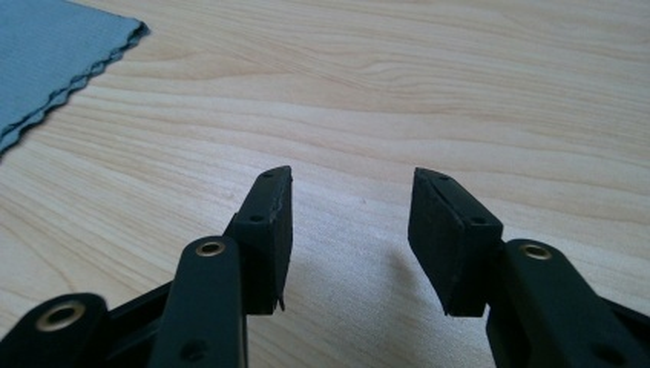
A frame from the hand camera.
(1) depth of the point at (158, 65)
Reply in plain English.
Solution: The point at (158, 65) sits 0.183 m from the camera.
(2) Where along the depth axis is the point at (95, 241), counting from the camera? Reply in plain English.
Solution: The distance from the camera to the point at (95, 241) is 0.125 m.
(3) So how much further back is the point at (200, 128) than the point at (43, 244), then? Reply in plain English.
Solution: The depth gap between the point at (43, 244) and the farther point at (200, 128) is 0.030 m.
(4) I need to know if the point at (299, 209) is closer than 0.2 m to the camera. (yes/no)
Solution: Yes.
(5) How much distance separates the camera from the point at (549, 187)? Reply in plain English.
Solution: Measured from the camera, the point at (549, 187) is 0.131 m away.
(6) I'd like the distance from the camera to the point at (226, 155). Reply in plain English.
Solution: From the viewpoint of this photo, the point at (226, 155) is 0.145 m away.
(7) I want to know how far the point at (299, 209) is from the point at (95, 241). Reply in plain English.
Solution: Between the point at (299, 209) and the point at (95, 241), the distance is 0.078 m.
